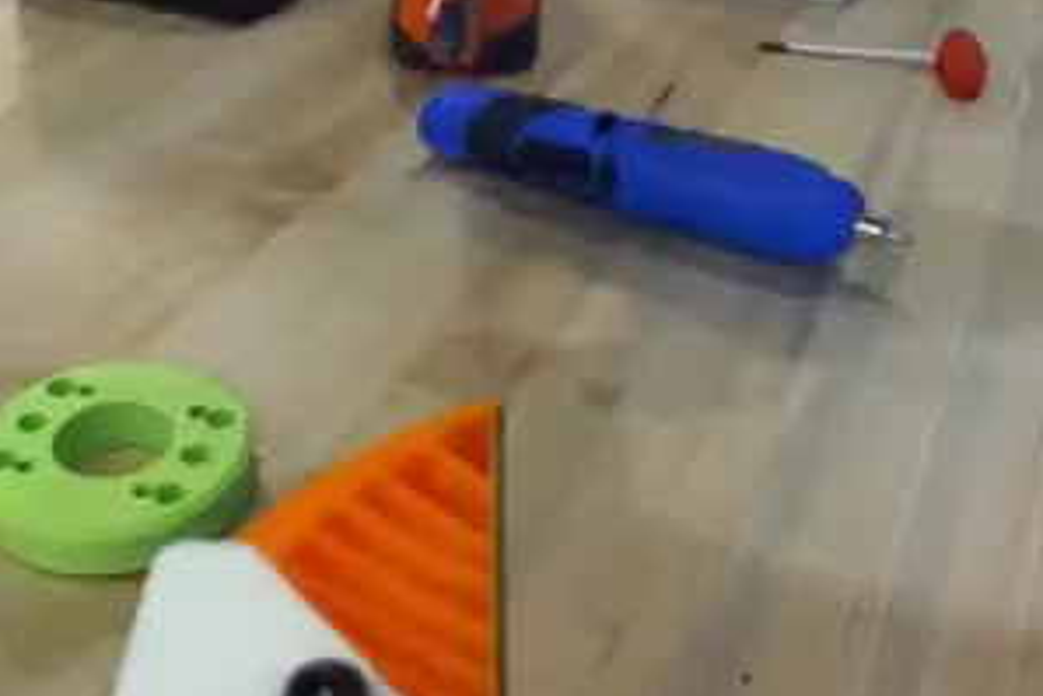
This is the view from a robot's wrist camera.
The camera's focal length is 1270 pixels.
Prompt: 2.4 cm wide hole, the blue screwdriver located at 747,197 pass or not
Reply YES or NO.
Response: NO.

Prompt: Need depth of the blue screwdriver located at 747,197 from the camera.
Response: Looks like 52.9 cm.

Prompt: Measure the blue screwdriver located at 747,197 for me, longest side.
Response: I'd put the blue screwdriver located at 747,197 at 22.3 cm.

